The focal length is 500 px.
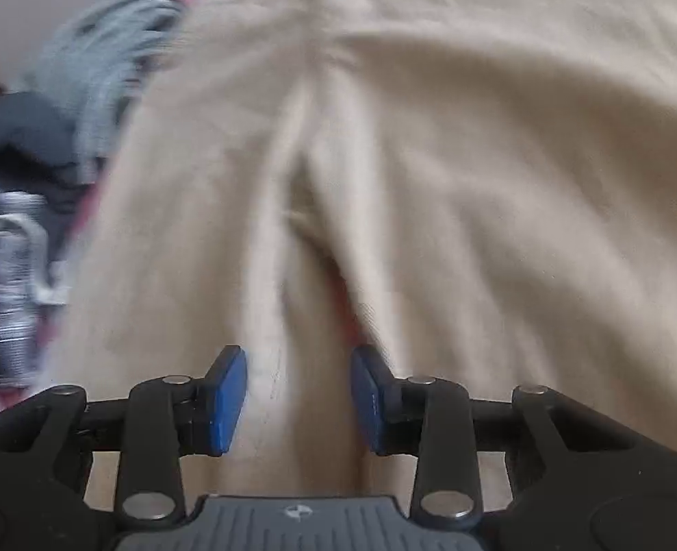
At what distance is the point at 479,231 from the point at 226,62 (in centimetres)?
22.3

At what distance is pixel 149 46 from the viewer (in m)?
0.380

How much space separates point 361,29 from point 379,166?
0.235ft

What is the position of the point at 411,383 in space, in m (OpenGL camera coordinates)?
(0.014, -0.021, -0.099)

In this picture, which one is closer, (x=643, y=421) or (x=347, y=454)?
(x=643, y=421)

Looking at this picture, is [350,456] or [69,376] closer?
[350,456]

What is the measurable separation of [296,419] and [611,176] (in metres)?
0.114

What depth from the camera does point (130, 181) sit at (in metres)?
0.307

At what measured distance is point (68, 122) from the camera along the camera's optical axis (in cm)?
34.2

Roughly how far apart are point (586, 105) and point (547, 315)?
0.197ft

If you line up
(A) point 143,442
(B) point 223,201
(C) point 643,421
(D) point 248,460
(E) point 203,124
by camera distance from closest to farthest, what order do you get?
(A) point 143,442, (C) point 643,421, (D) point 248,460, (B) point 223,201, (E) point 203,124

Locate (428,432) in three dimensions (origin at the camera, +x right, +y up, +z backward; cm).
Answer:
(1.5, -2.5, -7.8)

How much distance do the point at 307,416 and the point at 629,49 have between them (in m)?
0.146

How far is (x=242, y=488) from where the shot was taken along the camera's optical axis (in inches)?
6.11

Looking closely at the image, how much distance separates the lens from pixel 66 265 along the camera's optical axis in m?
0.324

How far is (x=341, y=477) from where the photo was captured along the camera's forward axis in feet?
0.460

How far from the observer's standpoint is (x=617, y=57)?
0.404ft

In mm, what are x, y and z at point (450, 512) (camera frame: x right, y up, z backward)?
(14, -29, -57)

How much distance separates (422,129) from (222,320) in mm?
103

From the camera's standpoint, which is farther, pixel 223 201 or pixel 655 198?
pixel 223 201

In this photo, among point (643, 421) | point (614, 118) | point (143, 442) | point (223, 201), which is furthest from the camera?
point (223, 201)

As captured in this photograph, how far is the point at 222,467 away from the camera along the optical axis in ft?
0.533

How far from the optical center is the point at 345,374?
15.0 cm
